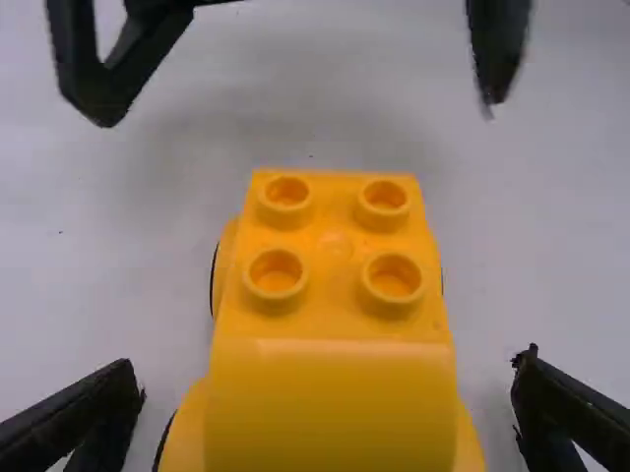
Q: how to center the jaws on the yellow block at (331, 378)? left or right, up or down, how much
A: Adjust 0.1 cm to the right and 2.6 cm up.
